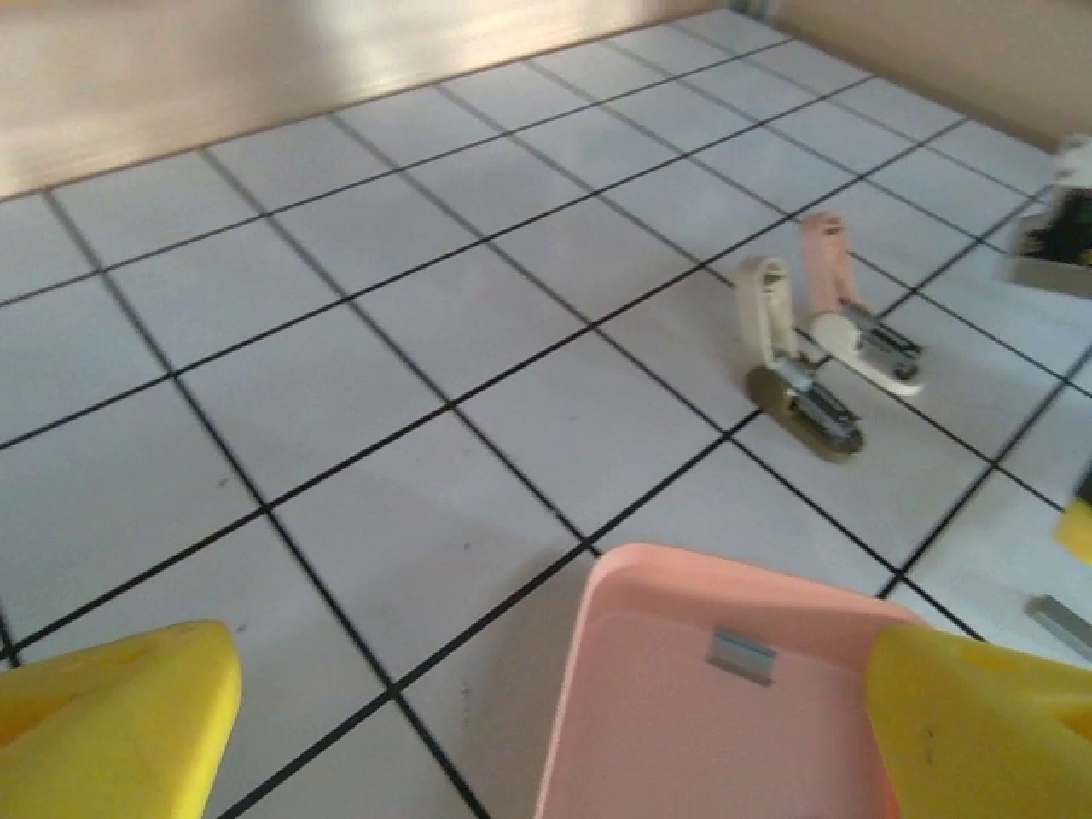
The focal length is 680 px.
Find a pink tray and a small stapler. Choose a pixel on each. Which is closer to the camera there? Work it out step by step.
Pink tray: pixel (661, 734), depth ≈ 24.5 cm
Small stapler: pixel (847, 331), depth ≈ 37.7 cm
Comparison: 24.5 < 37.7
Closer to the camera: pink tray
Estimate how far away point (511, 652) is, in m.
0.262
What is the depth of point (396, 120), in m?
0.521
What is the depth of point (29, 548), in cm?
27.2
